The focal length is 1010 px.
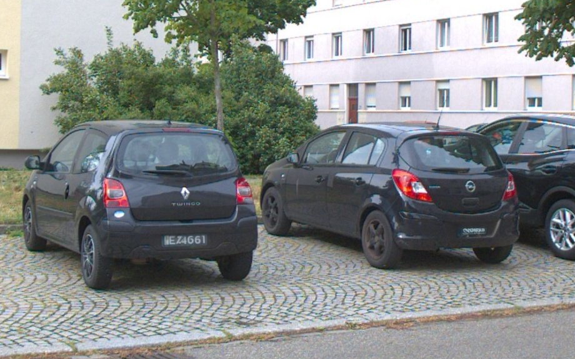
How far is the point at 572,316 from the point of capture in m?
8.88

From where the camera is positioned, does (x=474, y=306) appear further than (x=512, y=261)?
No

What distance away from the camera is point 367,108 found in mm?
58983

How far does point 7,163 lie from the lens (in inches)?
959

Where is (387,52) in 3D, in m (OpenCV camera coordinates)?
(5.62, -6.85, 56.68)

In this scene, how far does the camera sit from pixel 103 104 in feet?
74.1

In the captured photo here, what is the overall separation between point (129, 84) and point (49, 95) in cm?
238

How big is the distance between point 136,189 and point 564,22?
12.7 metres

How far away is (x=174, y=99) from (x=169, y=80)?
0.46 meters

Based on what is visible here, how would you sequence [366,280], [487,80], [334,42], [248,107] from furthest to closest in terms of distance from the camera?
1. [334,42]
2. [487,80]
3. [248,107]
4. [366,280]

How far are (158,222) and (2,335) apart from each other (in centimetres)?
199

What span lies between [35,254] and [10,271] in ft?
3.69

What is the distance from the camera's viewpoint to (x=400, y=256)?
10762 millimetres

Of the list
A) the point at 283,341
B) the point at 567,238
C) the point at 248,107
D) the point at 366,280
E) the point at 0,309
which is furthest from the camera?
the point at 248,107

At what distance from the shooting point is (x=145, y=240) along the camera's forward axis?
9019 millimetres

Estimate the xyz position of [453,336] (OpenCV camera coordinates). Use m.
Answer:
(1.28, 1.15, 7.96)

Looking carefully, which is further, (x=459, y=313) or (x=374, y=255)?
(x=374, y=255)

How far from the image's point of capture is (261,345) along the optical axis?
7736 millimetres

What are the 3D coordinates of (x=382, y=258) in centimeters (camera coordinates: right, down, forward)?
(102, 81, 1093)

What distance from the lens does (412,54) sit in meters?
54.6

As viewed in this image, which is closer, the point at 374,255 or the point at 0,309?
the point at 0,309

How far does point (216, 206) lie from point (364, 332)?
204cm

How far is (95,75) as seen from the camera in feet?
77.2
